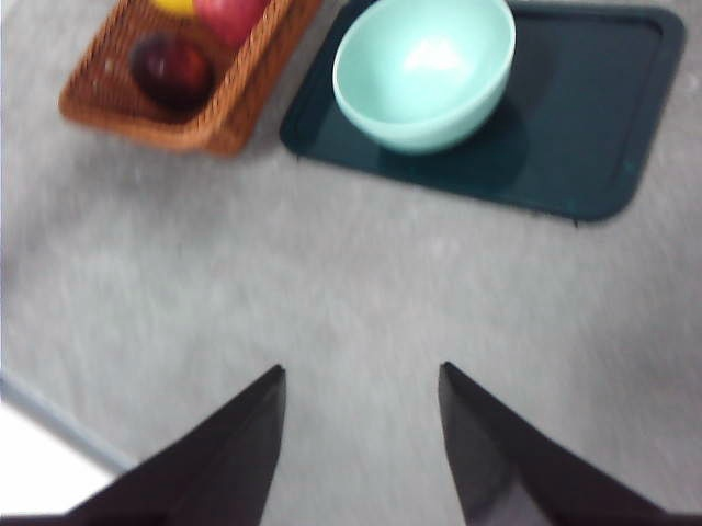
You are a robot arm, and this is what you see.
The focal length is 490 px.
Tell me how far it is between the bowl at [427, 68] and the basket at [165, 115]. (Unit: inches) approximately 10.0 in
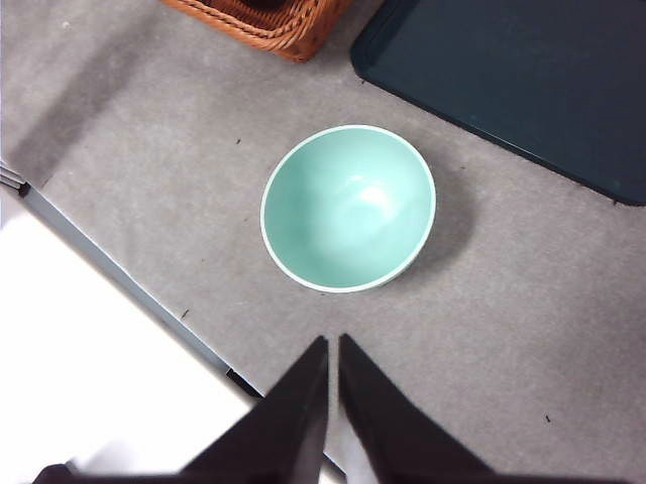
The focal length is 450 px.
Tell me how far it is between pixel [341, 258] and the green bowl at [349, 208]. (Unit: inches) approximately 1.6 in
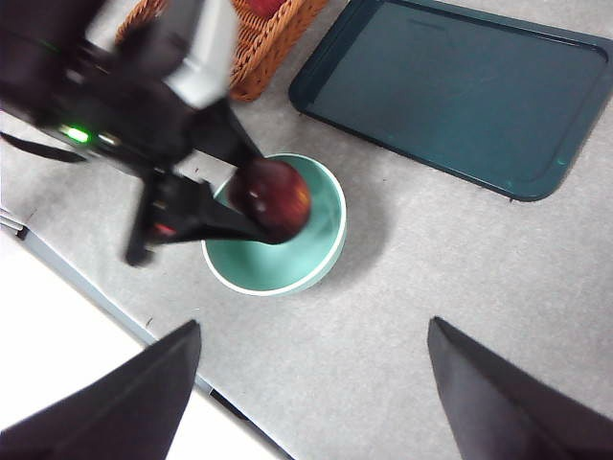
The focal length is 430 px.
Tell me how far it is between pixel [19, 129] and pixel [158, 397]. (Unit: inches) approximately 24.1 in
